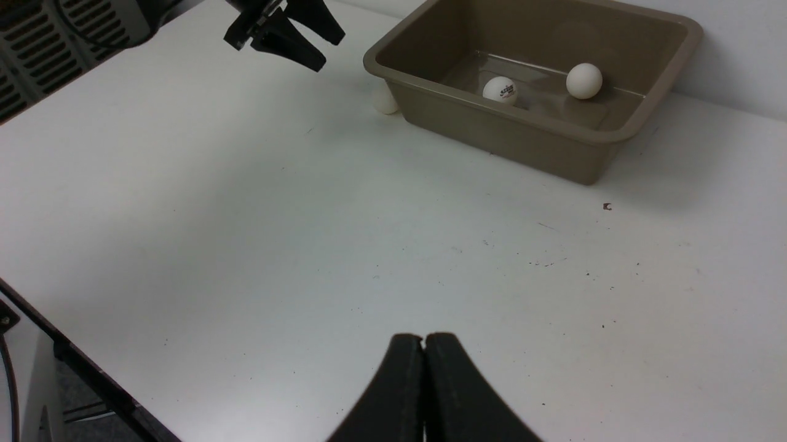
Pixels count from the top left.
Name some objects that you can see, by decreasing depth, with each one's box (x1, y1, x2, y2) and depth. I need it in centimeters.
1. brown plastic bin: [364, 0, 703, 184], 71.1 cm
2. white ping pong ball: [482, 76, 518, 105], 64.4 cm
3. white ping pong ball: [566, 63, 603, 99], 64.1 cm

